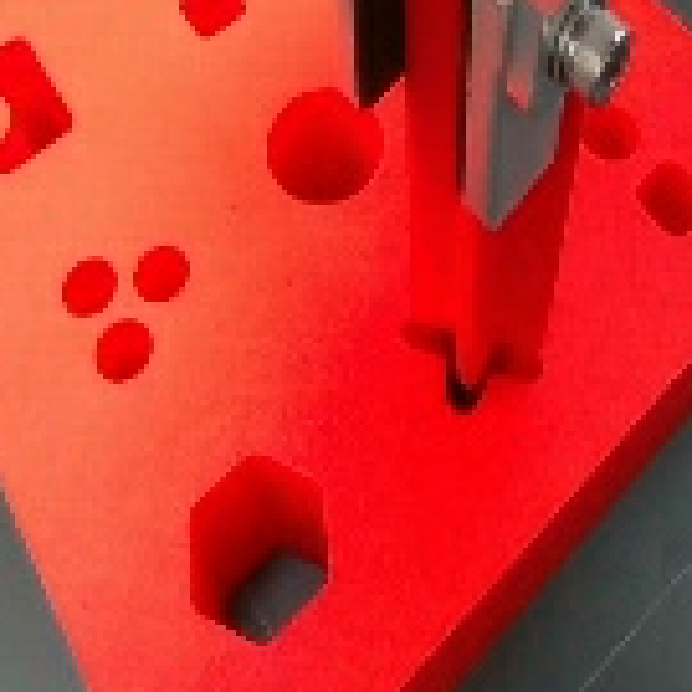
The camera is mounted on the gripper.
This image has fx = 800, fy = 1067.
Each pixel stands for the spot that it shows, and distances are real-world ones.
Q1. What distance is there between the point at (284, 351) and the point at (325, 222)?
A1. 0.034m.

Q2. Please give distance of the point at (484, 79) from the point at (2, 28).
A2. 0.211m.

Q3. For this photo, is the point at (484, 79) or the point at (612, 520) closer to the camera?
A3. The point at (484, 79).

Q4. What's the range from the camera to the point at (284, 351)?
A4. 0.217m.

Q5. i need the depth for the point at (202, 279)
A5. 0.227m.

